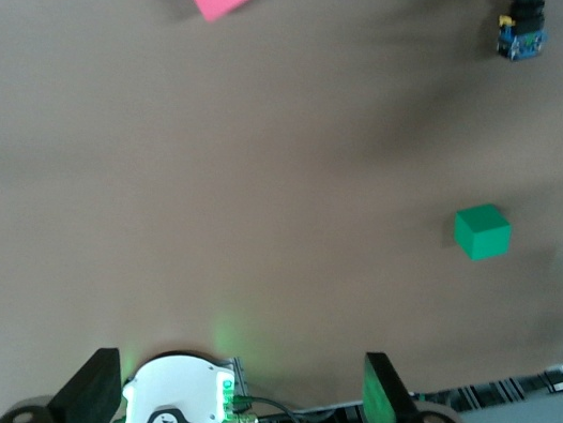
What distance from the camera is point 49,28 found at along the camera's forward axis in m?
0.378

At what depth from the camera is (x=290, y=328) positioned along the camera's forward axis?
665 mm

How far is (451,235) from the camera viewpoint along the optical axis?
0.597 meters

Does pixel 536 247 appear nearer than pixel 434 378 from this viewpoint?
Yes

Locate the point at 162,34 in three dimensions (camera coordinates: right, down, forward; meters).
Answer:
(-0.115, -0.170, 0.396)

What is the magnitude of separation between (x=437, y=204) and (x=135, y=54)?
0.412 m

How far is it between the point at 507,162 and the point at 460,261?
16.8 cm

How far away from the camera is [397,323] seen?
69.7cm

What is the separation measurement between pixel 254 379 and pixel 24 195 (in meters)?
0.484

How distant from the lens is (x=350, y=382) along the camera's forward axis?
782mm

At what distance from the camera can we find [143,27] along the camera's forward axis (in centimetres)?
39.0

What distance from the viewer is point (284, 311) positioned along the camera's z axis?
2.098ft

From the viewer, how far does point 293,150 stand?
486 millimetres

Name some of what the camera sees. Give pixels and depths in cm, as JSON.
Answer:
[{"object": "button", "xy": [523, 18], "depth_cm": 41.2}]

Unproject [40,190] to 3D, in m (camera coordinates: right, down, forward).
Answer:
(-0.278, -0.025, 0.467)

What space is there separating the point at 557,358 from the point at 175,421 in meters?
0.741

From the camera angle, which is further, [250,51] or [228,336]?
[228,336]

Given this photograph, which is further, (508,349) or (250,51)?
(508,349)
